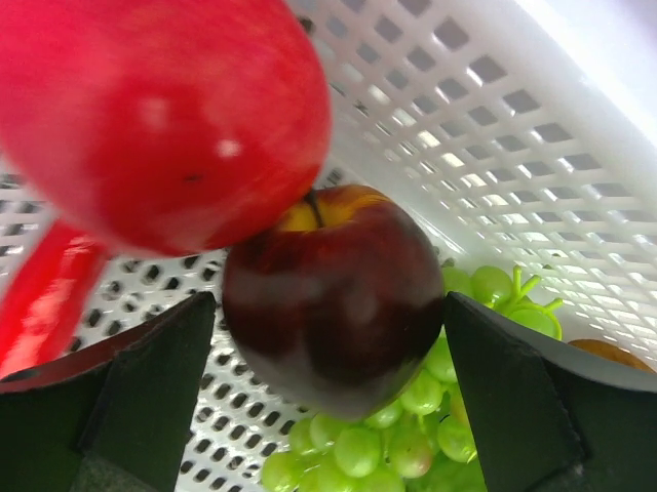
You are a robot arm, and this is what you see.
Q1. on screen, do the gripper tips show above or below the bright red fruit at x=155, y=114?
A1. below

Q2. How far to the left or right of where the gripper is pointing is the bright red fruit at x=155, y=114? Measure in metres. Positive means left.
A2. 0.032

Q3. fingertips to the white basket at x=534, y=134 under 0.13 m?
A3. yes

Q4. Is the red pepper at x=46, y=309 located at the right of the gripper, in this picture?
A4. no

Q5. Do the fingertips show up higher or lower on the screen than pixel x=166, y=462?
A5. higher

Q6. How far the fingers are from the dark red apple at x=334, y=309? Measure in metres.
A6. 0.042

